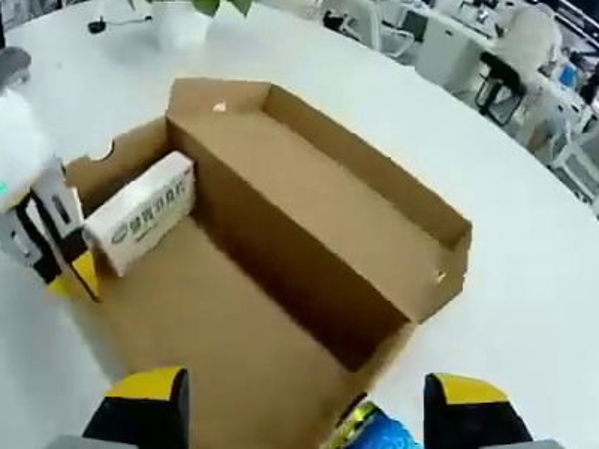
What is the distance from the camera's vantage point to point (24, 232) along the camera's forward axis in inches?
6.89

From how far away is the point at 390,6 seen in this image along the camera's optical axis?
2.779 meters

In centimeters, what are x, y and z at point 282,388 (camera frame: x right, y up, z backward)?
(-1.4, -13.4, -23.4)

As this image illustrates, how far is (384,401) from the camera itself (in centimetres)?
24.0

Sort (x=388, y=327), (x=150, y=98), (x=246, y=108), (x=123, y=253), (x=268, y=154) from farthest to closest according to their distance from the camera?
(x=150, y=98) > (x=246, y=108) > (x=268, y=154) > (x=123, y=253) > (x=388, y=327)

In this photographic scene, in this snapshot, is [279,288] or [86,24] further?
[86,24]

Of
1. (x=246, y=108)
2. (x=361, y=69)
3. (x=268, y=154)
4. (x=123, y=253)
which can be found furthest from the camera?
(x=361, y=69)

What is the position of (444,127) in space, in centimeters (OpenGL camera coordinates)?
(30.7, 20.7, -60.1)

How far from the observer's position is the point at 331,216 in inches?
10.24

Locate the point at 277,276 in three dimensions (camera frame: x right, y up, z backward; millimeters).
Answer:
(-20, -47, -284)

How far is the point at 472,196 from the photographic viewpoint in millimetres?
462

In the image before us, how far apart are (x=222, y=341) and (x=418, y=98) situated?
68.6cm

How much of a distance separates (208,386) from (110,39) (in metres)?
0.924

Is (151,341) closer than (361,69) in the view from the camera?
Yes

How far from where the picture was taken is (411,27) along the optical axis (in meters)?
2.685

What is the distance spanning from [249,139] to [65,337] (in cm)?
26.9

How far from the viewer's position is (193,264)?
29.3cm

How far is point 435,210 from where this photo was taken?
314mm

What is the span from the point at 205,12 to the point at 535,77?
243.2cm

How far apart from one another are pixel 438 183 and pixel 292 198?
1.001 ft

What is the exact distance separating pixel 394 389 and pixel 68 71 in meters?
0.857

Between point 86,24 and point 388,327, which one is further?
point 86,24

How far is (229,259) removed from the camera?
303 millimetres
